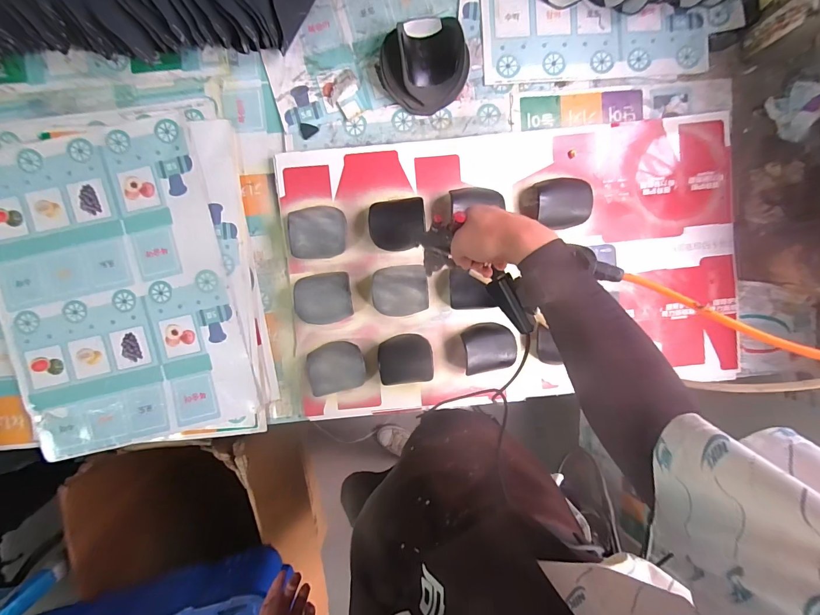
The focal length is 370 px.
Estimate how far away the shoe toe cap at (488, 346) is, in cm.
63.1
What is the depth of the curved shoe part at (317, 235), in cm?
62.0
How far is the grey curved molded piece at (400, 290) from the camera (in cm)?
62.0
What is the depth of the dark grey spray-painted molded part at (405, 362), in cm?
62.9
